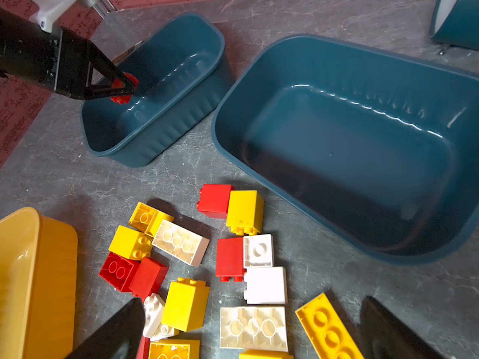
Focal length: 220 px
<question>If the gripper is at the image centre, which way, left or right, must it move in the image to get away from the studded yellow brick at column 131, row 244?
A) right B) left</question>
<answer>A)</answer>
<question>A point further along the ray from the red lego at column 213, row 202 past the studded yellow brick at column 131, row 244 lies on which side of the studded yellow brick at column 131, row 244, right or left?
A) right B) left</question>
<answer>B)</answer>
